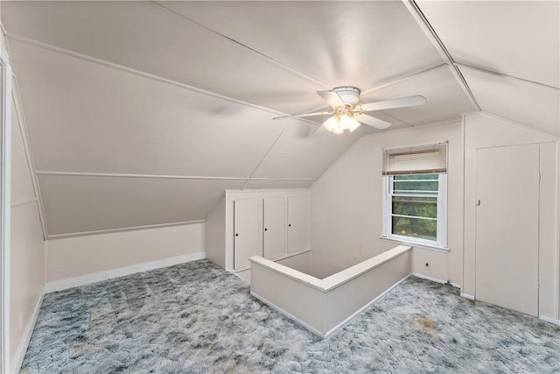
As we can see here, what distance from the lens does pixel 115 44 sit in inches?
59.2

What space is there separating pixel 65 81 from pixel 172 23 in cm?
105

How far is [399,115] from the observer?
3029mm

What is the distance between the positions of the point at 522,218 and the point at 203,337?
3447 millimetres

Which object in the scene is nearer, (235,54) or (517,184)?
(235,54)

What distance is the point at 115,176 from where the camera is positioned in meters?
2.69

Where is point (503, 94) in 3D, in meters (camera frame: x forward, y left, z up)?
(1.89, -1.78, 0.74)

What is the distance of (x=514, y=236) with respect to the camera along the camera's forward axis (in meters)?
2.57

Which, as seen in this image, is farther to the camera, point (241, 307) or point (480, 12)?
point (241, 307)

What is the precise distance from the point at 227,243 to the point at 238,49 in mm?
2940

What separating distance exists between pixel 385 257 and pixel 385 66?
2.20 metres

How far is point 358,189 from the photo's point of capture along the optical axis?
4.16 meters

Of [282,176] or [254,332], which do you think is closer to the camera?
[254,332]

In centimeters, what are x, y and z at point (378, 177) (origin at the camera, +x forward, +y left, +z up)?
(389, -161, 16)

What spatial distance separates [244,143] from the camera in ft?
9.92

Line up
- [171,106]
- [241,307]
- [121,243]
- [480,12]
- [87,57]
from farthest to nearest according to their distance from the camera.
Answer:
[121,243]
[241,307]
[171,106]
[87,57]
[480,12]

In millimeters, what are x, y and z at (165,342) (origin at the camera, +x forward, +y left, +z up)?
(2090, 1002, -1359)

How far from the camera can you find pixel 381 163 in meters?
3.85

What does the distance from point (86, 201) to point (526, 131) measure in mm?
4987

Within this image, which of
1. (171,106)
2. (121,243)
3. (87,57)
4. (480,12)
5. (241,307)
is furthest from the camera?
(121,243)

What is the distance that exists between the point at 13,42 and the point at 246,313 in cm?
277

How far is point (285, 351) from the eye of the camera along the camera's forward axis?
1961 millimetres

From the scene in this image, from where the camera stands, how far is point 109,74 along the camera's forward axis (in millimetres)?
1785
